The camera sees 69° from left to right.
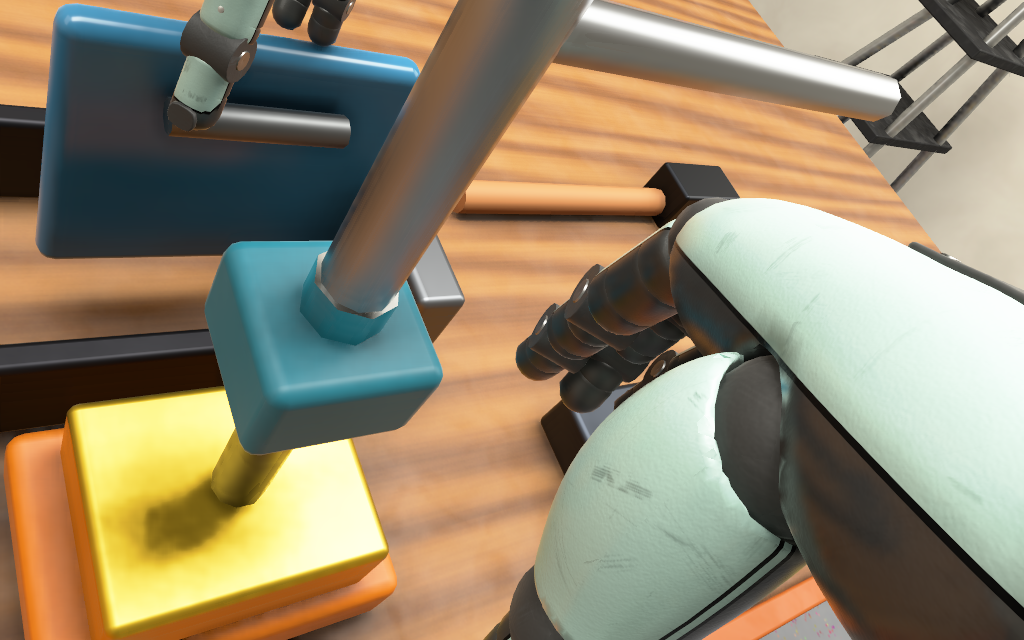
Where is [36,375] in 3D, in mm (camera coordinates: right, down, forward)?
(-214, 25, 337)

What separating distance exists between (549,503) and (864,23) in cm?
353.2

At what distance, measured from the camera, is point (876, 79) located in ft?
0.80

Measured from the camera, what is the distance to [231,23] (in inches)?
9.11

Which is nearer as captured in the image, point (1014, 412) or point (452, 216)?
point (1014, 412)

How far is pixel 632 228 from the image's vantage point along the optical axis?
750 millimetres

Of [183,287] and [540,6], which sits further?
[183,287]

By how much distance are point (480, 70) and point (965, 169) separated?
137.55 inches

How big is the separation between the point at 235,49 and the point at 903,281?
0.21 metres

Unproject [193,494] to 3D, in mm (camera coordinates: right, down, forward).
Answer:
(-135, 74, 319)

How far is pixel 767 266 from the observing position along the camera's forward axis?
0.325ft

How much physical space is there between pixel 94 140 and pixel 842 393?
34.1 cm

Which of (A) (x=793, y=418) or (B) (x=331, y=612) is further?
(B) (x=331, y=612)

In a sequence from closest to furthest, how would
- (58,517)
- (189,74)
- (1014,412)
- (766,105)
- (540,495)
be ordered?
(1014,412) → (189,74) → (58,517) → (540,495) → (766,105)

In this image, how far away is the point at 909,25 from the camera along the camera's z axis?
2064mm

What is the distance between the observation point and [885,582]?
63 mm

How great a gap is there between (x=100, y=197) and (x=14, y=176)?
115mm

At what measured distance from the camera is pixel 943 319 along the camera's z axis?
2.89 inches

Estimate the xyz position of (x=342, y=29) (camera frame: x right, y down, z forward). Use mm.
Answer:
(-157, -269, 695)

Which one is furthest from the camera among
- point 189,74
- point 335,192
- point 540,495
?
point 540,495

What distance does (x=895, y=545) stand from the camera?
6.3 centimetres

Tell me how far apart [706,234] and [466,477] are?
0.39 meters

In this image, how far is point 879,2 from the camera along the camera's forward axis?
10.766ft
